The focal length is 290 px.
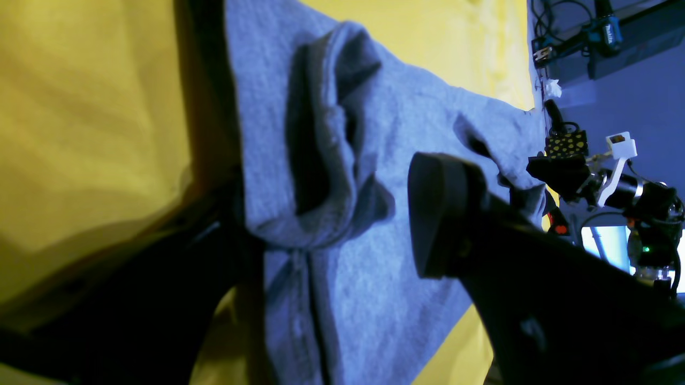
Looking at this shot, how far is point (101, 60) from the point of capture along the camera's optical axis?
7.5 cm

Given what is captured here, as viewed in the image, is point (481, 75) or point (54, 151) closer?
point (54, 151)

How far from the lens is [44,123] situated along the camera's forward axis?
68mm

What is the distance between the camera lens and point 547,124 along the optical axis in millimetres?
1016

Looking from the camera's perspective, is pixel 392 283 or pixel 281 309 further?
pixel 392 283

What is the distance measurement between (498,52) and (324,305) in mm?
501

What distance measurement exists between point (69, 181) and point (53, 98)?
0.020m

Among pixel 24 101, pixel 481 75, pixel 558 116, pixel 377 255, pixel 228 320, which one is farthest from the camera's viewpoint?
pixel 558 116

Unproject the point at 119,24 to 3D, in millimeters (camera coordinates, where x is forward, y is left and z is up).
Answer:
(78, 62, 47)

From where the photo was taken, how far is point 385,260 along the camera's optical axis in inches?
5.93

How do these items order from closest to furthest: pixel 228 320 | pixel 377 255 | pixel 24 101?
pixel 24 101 < pixel 228 320 < pixel 377 255

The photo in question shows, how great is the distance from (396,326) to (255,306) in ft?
0.282

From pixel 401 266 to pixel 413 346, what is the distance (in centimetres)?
4.6

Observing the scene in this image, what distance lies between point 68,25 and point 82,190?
41mm

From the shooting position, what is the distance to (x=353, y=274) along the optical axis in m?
0.128

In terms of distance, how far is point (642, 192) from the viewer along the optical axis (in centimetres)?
45.1

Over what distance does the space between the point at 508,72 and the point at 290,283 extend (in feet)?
1.831

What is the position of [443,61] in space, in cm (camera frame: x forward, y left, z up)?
(27.4, -9.0, 12.7)

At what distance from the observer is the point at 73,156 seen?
0.072m

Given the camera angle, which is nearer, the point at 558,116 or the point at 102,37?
the point at 102,37

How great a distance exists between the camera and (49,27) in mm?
68

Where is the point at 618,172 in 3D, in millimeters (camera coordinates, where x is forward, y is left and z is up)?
(452, -426, 36)

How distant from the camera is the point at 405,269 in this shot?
0.541 feet
